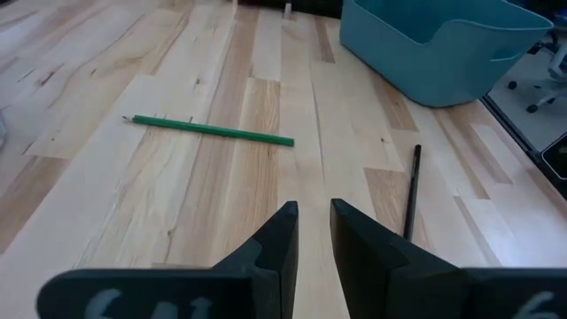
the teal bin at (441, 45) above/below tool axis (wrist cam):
Up 7.0 cm
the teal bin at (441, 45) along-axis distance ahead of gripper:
27.2 cm
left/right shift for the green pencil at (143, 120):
Left 15.5 cm
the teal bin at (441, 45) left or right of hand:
Right
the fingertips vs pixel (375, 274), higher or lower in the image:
Higher
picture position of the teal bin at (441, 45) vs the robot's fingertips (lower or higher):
Higher
